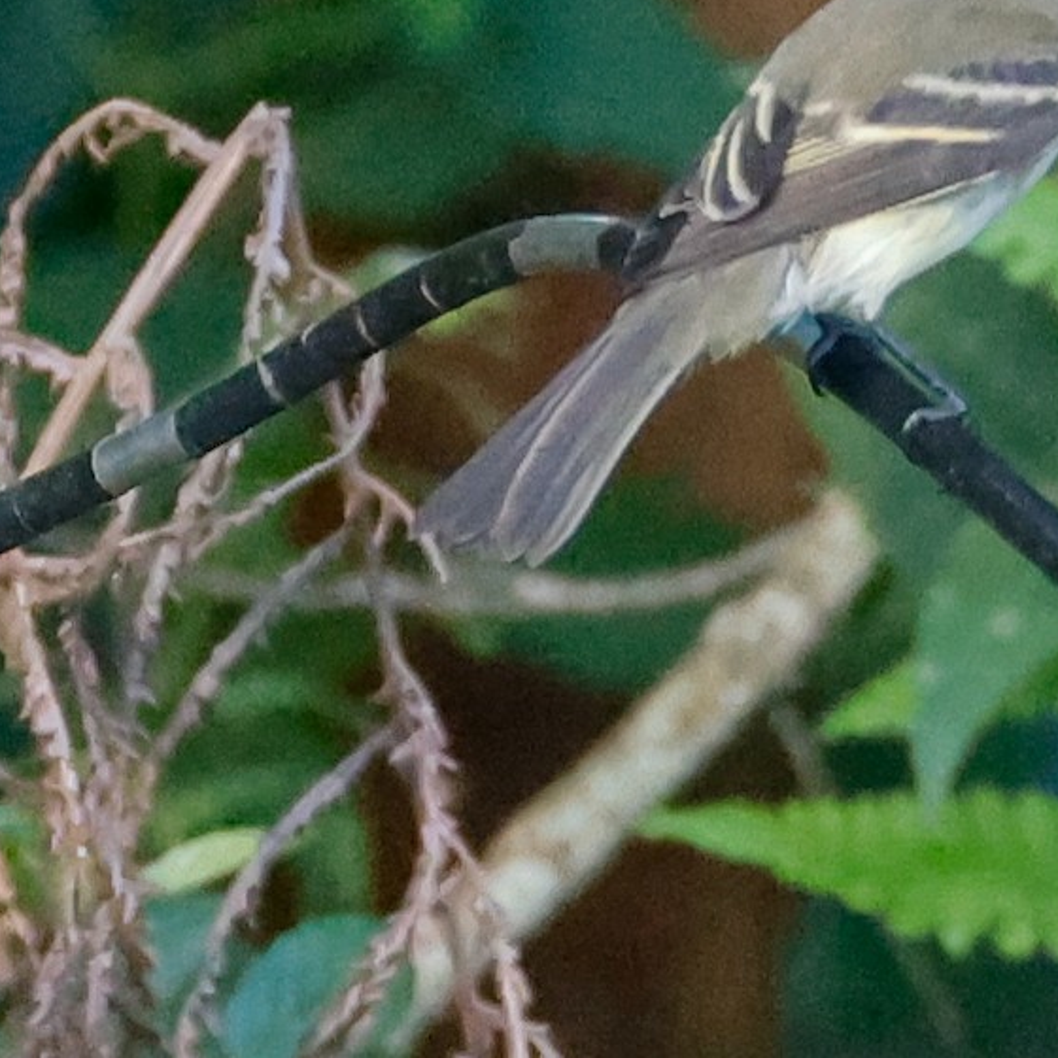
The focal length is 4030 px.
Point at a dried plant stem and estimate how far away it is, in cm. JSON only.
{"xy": [662, 739], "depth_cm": 59.0}
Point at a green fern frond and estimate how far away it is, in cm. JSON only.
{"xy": [1015, 877], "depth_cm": 50.7}
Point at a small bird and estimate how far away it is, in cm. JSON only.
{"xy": [849, 163], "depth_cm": 50.9}
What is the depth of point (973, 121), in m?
0.522
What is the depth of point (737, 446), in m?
0.671
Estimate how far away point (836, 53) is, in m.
0.532
